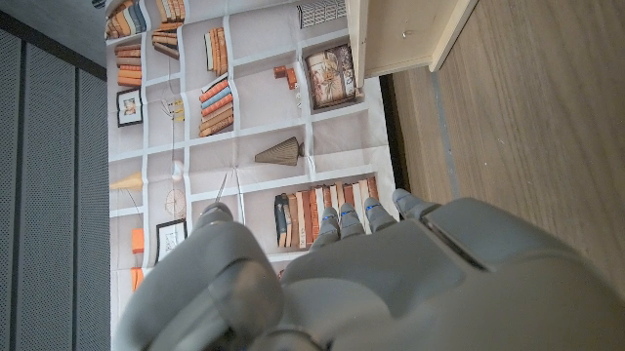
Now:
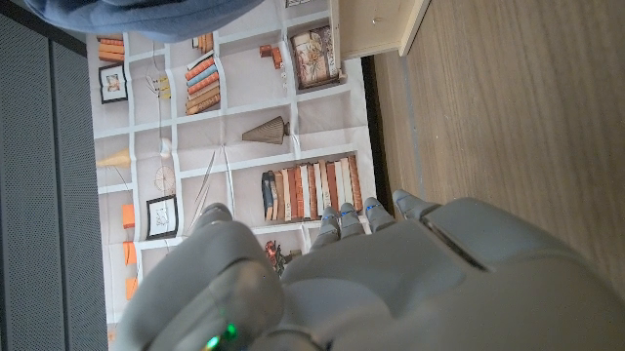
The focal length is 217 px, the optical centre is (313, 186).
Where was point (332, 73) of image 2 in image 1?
[349, 92]
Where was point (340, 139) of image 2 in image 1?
[358, 160]
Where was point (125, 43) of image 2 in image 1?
[143, 68]
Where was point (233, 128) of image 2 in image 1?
[246, 149]
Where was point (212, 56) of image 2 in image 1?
[226, 78]
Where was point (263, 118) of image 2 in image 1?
[276, 139]
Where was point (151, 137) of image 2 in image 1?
[164, 160]
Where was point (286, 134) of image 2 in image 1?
[301, 155]
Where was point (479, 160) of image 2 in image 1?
[563, 198]
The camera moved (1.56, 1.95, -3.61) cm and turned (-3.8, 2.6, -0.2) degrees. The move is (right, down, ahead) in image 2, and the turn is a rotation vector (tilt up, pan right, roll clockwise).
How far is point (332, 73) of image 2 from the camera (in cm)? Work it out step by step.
Match in image 1: (349, 92)
Lens distortion: small, but non-square pixels can throw off triangulation
Depth by eye ≈ 57.0 cm
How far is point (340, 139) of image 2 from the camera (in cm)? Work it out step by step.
Match in image 1: (358, 160)
Lens distortion: small
Without the rotation = (358, 160) rotated by (3.8, -2.6, 0.2) degrees = (348, 146)
Disparity in x = 348 - 340 = 8 px, too small to triangulate
Depth by eye ≈ 55.4 cm
